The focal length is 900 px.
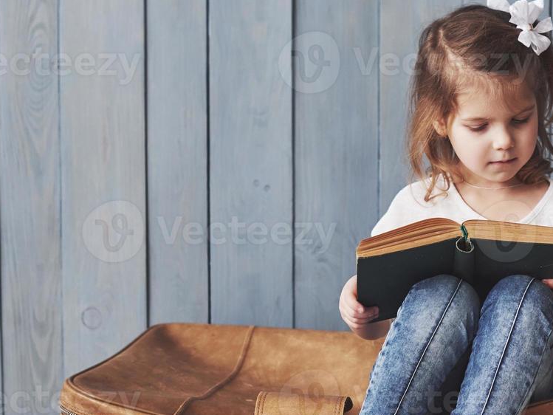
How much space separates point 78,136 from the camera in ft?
6.05

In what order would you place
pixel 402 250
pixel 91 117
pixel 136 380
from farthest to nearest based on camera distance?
1. pixel 91 117
2. pixel 136 380
3. pixel 402 250

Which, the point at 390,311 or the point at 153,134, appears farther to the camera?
the point at 153,134

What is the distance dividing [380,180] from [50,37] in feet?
2.33

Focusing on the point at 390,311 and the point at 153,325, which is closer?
the point at 390,311

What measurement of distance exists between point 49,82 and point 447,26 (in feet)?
2.70

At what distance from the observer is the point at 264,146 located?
1.83m

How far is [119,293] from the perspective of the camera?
186cm

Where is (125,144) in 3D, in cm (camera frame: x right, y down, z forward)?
(-30, -12, 184)

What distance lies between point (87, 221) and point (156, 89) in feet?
0.98

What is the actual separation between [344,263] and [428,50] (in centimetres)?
53

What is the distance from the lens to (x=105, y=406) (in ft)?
4.44

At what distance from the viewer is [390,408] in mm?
1203

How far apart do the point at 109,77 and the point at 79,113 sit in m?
0.09

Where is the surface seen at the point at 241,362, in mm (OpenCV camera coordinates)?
(-66, 295, 1711)

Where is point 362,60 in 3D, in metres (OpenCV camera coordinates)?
(0.17, -0.29, 1.81)

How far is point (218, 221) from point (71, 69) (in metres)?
0.42

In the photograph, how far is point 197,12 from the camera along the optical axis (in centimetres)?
182

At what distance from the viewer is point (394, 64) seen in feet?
5.91

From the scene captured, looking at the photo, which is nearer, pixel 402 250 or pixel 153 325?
pixel 402 250

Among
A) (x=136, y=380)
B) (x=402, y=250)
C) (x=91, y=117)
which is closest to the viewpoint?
(x=402, y=250)

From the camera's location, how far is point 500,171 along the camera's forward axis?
1.40 m

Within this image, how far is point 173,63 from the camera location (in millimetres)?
1830
